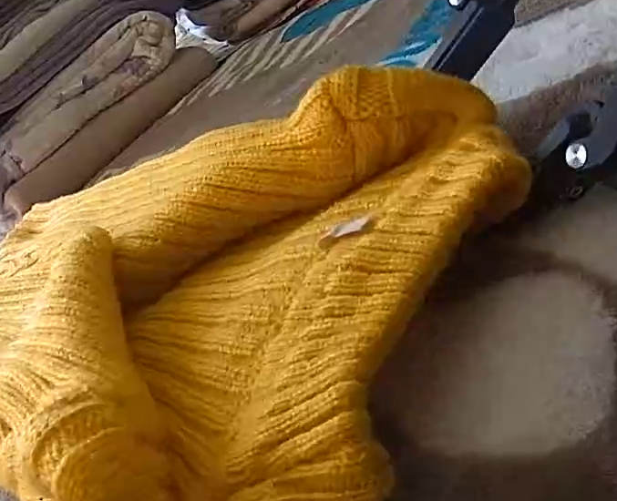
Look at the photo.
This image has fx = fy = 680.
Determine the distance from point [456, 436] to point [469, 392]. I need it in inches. approx. 0.5 in
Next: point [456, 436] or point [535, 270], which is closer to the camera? point [456, 436]
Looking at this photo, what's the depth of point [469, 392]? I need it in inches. approx. 6.0 in
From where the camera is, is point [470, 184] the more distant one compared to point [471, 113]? nope
